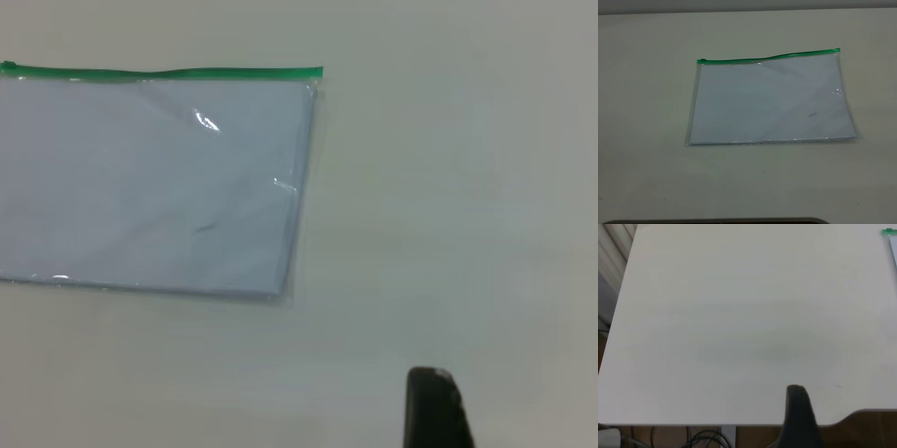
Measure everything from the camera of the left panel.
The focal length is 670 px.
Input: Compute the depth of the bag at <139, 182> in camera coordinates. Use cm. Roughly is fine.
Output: Depth: 58 cm.
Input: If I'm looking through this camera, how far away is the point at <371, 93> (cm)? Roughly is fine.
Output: Roughly 62 cm.
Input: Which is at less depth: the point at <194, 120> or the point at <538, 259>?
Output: The nearer one is the point at <538, 259>.
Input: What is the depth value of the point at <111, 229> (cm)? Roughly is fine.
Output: It's 56 cm away.
